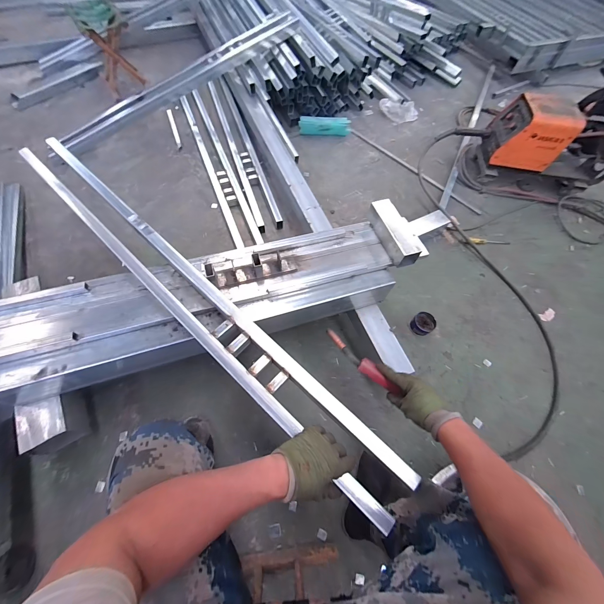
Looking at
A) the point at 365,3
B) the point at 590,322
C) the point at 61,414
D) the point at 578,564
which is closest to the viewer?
the point at 578,564

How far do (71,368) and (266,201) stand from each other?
3.053 ft

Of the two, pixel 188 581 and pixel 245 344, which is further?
pixel 245 344

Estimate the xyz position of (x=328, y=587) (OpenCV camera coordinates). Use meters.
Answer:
(0.068, 0.724, 0.677)

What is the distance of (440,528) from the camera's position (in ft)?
1.446

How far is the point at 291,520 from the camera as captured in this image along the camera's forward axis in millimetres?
724

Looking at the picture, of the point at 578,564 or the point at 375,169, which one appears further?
the point at 375,169

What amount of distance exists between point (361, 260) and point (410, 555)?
631 millimetres

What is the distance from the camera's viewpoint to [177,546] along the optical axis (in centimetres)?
31.3

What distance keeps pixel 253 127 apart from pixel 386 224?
0.922 metres

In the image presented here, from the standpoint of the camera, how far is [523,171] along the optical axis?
4.227 feet

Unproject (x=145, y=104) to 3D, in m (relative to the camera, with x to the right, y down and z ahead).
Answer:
(-0.767, -0.967, 1.304)

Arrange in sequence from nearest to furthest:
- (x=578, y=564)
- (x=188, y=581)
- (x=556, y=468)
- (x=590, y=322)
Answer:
1. (x=578, y=564)
2. (x=188, y=581)
3. (x=556, y=468)
4. (x=590, y=322)

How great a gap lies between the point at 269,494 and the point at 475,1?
114.09 inches

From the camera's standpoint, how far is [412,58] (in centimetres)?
160.2

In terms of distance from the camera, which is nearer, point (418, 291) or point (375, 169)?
point (418, 291)

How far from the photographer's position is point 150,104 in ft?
4.311

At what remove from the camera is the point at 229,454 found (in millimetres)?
774

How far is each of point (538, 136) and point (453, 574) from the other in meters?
1.483

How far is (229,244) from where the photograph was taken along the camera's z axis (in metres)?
1.095

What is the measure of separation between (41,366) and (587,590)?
92.6 cm

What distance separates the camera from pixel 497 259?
115.3cm

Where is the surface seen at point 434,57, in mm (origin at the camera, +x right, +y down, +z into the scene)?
(793, -1461, 1597)
